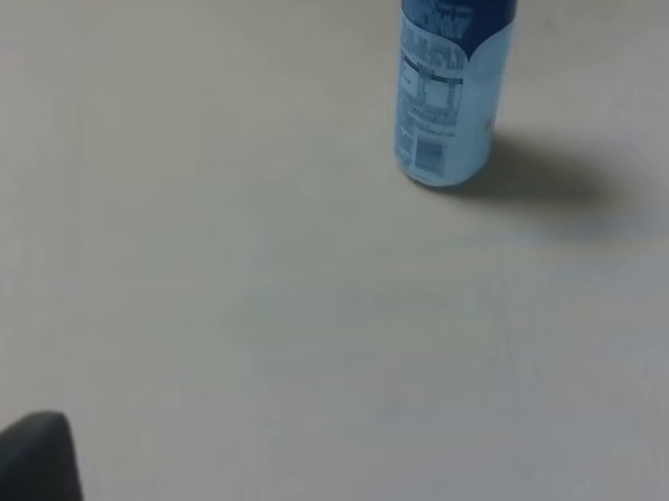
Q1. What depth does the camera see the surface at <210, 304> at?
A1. It's about 0.391 m away.

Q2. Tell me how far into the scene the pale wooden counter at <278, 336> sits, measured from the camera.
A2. That's 0.382 m.

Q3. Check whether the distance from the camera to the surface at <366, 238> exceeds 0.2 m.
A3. Yes

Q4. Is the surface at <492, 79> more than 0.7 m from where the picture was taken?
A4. No

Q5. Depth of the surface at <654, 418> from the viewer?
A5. Its depth is about 0.359 m.

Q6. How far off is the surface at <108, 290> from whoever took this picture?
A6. Roughly 0.395 m.

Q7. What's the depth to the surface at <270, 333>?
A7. Approximately 0.382 m.

